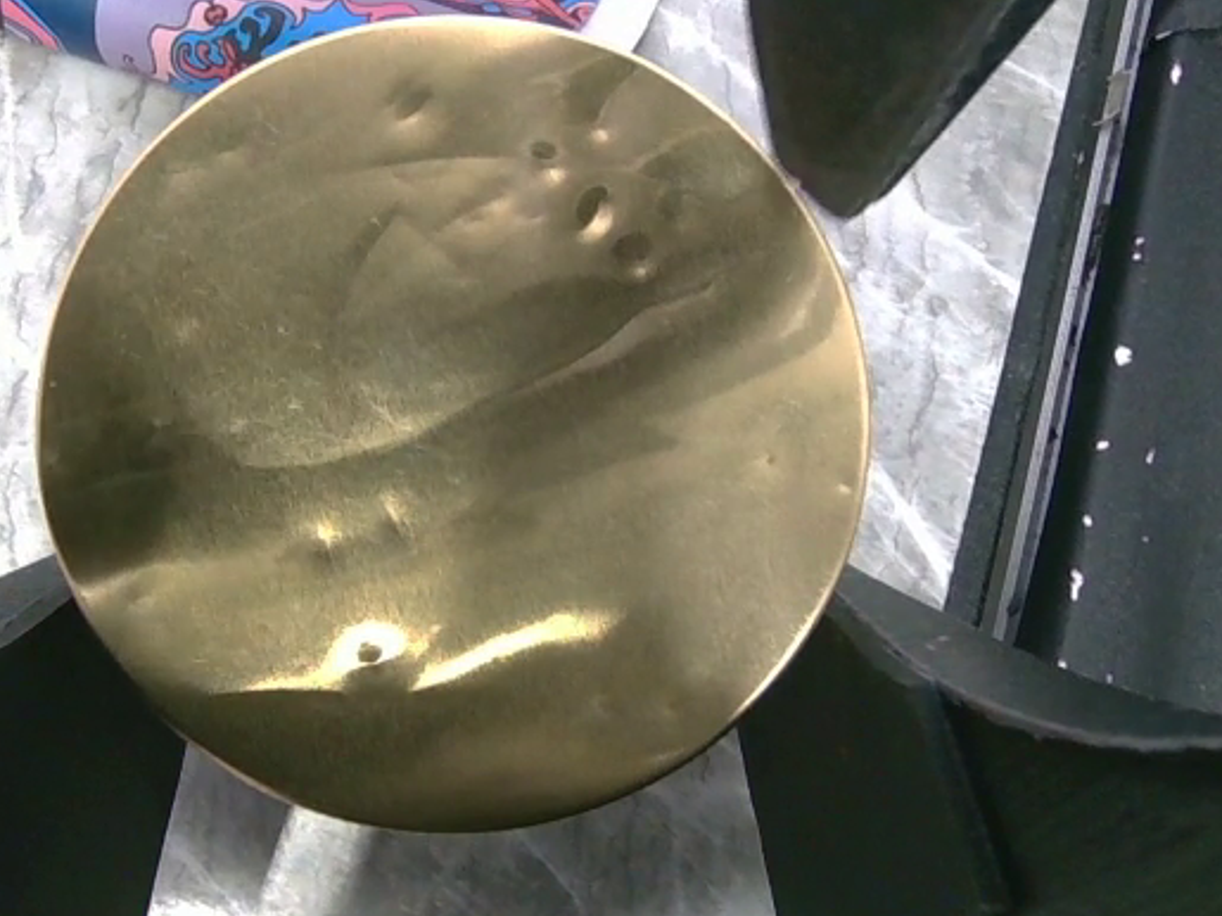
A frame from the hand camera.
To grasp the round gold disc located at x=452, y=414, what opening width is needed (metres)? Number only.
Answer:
0.079
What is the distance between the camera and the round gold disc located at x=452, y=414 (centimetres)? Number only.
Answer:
8.8
